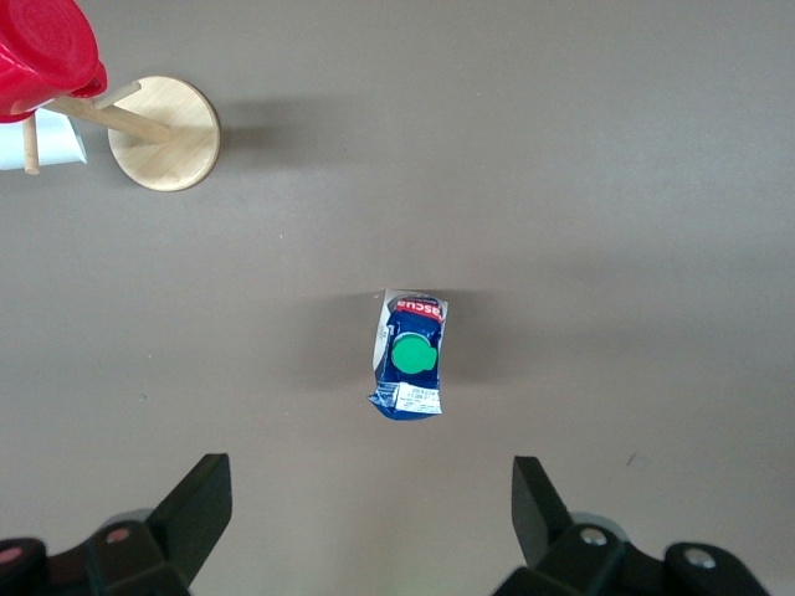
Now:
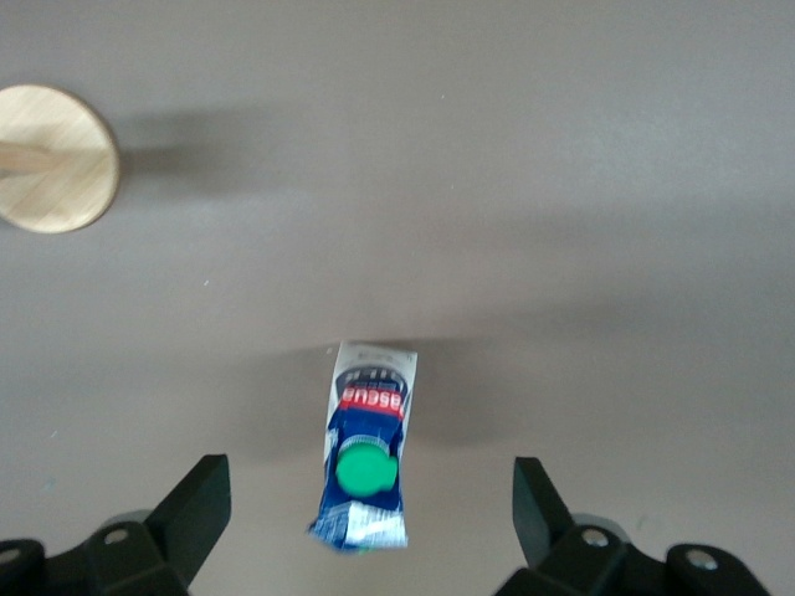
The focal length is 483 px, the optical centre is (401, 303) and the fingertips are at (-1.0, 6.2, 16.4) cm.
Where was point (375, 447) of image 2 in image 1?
[421, 338]
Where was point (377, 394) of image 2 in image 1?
[422, 305]
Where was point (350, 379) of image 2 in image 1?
[401, 298]
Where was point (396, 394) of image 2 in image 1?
[436, 308]
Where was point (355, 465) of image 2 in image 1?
[406, 350]
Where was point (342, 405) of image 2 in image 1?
[397, 309]
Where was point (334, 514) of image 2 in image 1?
[388, 388]
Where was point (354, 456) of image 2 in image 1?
[405, 343]
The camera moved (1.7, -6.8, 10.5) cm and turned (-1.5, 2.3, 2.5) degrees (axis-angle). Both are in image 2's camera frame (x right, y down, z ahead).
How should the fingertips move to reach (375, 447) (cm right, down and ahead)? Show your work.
In image 1: (421, 338)
Lens distortion: small
Without the rotation = (421, 338) rotated by (1.5, -2.3, -2.5) degrees = (403, 325)
Shift in y = 325 − 447 = -122 px
Pixels from centre = 325 − 303 = 22 px
Depth = (focal length × move down − pixels from centre × move ahead) / shift = (483 × (-6.8) − 22 × 10.5) / (-122) = (-3284.4 − 231) / (-122) = -3515.4 / (-122) = 28.8 cm
Right of the camera = (x − centre x) × depth / focal length = (375 − 401) × 28.8 / 483 = -1.6 cm
Down from the camera = (y − centre y) × depth / focal length = (447 − 303) × 28.8 / 483 = 8.6 cm
From the fingertips = (right, down, depth) − fingertips = (-1.6, 8.6, 28.8) − (-1.0, 6.2, 16.4) = (-0.6, 2.4, 12.4) cm
Is that point where the fingertips would close? no
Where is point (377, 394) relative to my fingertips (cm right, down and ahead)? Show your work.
In image 1: (422, 305)
Lens distortion: small
Without the rotation = (422, 305) rotated by (1.5, -2.3, -2.5) degrees = (402, 292)
Shift in y = 292 − 394 = -102 px
Pixels from centre = 292 − 303 = -11 px
Depth = (focal length × move down − pixels from centre × move ahead) / shift = (483 × (-6.8) − (-11) × 10.5) / (-102) = (-3284.4 − (-115.5)) / (-102) = -3168.9 / (-102) = 31.1 cm
Right of the camera = (x − centre x) × depth / focal length = (377 − 401) × 31.1 / 483 = -1.5 cm
Down from the camera = (y − centre y) × depth / focal length = (394 − 303) × 31.1 / 483 = 5.9 cm
From the fingertips = (right, down, depth) − fingertips = (-1.5, 5.9, 31.1) − (-1.0, 6.2, 16.4) = (-0.5, -0.3, 14.7) cm
Is that point where the fingertips would close? no
